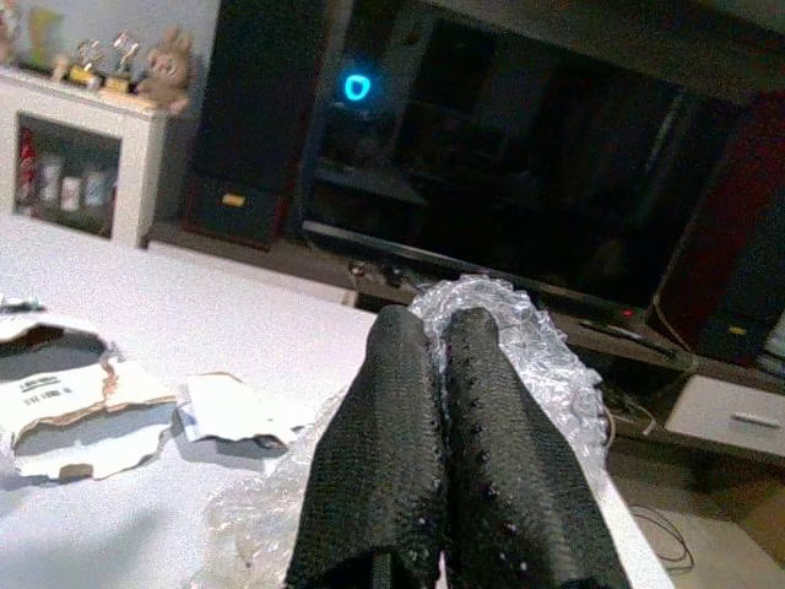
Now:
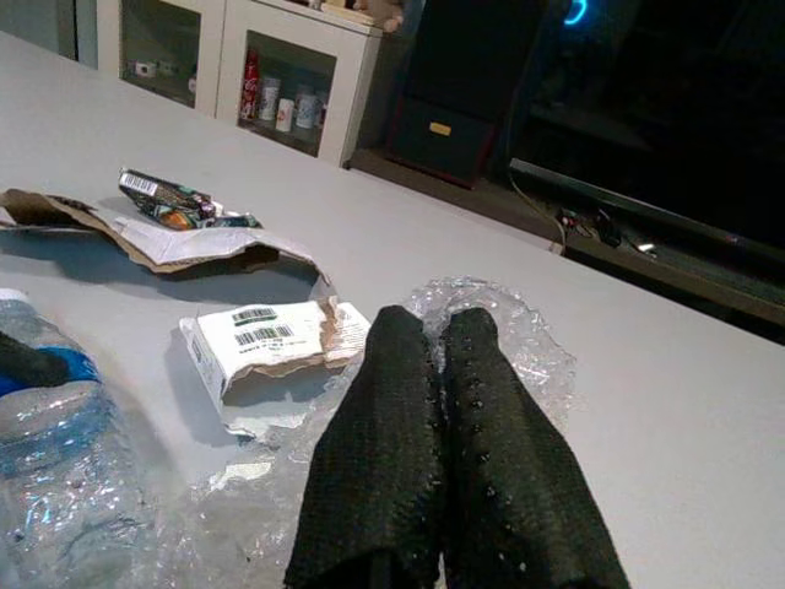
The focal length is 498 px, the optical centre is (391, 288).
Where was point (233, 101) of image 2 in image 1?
[6, 185]
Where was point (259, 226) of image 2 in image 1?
[42, 309]
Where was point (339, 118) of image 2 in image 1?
[131, 196]
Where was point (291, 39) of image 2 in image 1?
[70, 122]
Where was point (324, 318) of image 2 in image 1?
[106, 375]
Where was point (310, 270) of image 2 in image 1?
[94, 341]
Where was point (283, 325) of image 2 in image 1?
[68, 386]
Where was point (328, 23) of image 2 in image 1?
[109, 107]
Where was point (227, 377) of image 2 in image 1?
[16, 431]
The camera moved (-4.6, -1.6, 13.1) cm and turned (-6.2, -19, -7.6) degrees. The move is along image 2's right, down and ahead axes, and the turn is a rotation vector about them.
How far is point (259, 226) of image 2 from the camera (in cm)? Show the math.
In image 1: (42, 309)
Lens distortion: small
With the camera's turn undone = (42, 309) rotated by (6.2, 19, 7.6) degrees = (250, 226)
Shift in x = 250 - 259 = -9 px, too small to triangulate
Depth by eye ~ 43.1 cm
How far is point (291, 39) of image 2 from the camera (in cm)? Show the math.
In image 1: (70, 122)
Lens distortion: small
With the camera's turn undone = (70, 122) rotated by (6.2, 19, 7.6) degrees = (284, 59)
Shift in y = 59 - 39 = 20 px
Pixels from centre = 59 - 288 = -229 px
Depth = (focal length * move down - pixels from centre * move ahead) / shift = (498 * (-1.6) - (-229) * 13.1) / 20 = (-796.8 - (-2999.9)) / 20 = 2203.1 / 20 = 110.2 cm
